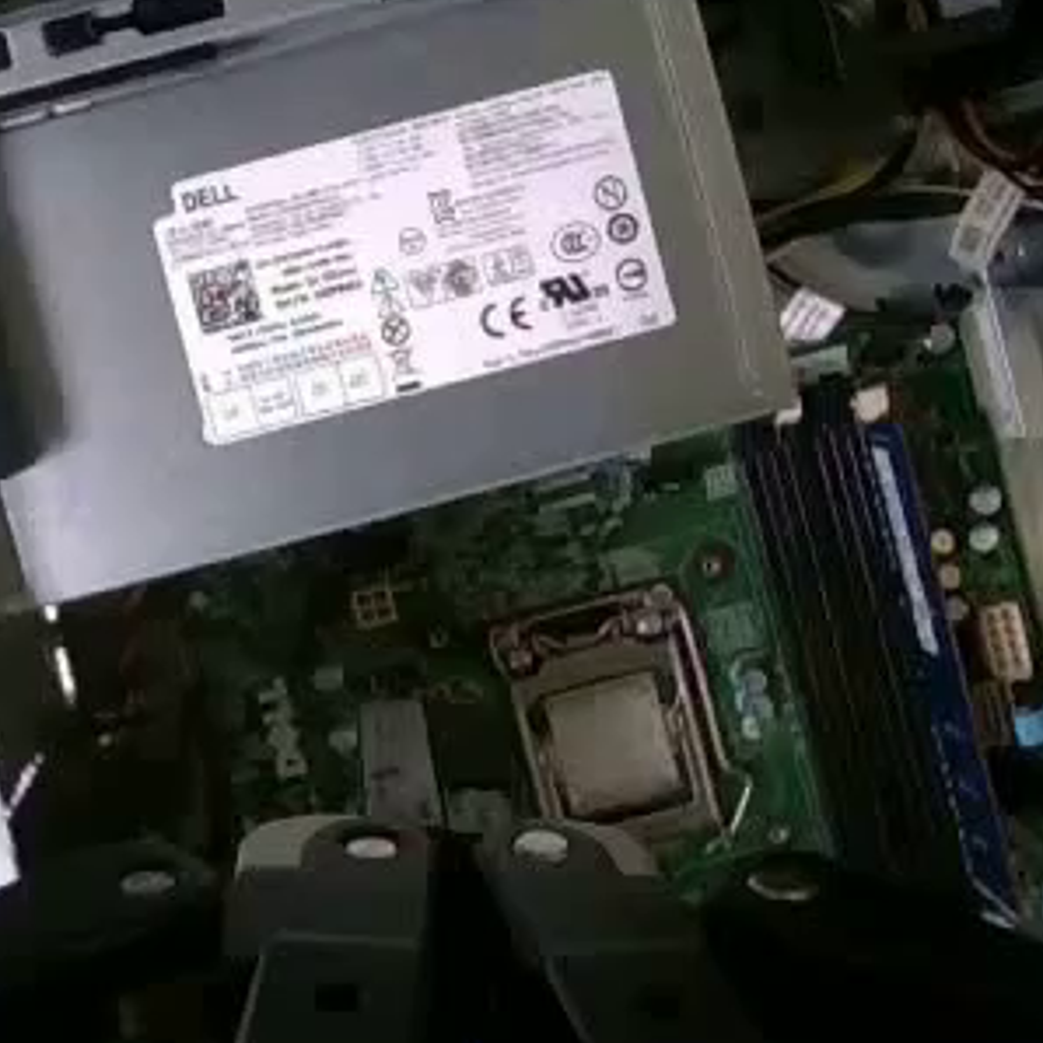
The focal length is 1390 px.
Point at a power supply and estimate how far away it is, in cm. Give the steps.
Location: (351, 295)
Edges: (8, 363), (734, 166)
Span in the image = sqrt((734 - 8)^2 + (363 - 166)^2) = 752 px
Physical span ≈ 12.1 cm
Depth = focal length * physical span / span in the image = 1390 * 12.1 / 752 = 22.4 cm
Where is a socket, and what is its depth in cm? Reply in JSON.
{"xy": [614, 743], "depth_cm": 36.3}
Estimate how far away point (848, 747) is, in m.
0.36
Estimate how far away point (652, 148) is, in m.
0.22
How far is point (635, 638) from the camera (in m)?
0.36
